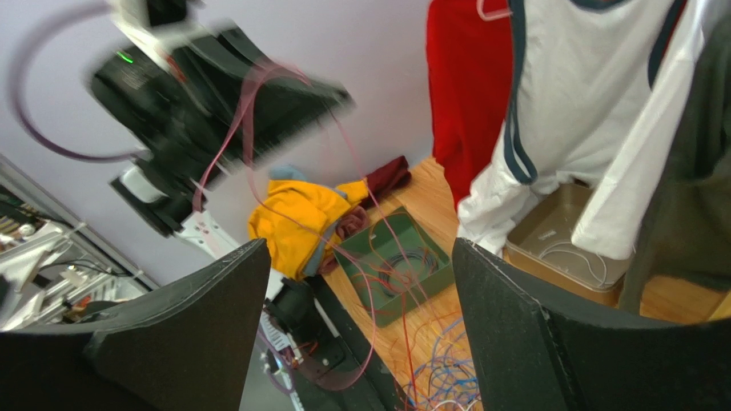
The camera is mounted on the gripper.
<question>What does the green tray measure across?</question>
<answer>19.5 centimetres</answer>
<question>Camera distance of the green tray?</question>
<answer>66.4 centimetres</answer>
